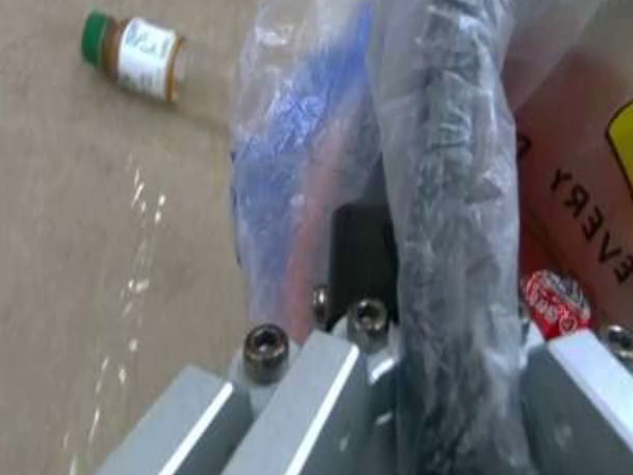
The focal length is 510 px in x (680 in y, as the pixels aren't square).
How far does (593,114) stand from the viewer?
20.1 centimetres

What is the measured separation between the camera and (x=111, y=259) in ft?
1.555

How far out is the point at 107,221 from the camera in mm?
484

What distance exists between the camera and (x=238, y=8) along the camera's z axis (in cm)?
57.9

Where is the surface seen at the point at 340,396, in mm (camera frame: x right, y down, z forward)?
(4, 19, 84)

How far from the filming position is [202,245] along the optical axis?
489 mm

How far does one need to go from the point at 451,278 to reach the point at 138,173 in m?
0.456

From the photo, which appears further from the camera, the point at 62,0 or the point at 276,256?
the point at 62,0

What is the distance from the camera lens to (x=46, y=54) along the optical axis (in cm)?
52.9

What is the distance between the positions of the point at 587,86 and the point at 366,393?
156 millimetres

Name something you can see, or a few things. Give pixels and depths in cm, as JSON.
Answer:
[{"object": "green-capped bottle", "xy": [133, 51], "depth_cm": 48.7}]

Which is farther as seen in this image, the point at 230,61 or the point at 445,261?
the point at 230,61

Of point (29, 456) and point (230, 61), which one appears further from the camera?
point (230, 61)

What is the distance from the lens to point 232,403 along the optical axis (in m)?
0.088

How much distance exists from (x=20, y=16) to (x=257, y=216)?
1.646 ft

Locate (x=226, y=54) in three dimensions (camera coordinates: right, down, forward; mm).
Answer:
(-96, -148, 558)

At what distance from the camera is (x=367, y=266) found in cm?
11.7

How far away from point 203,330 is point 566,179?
0.330 meters
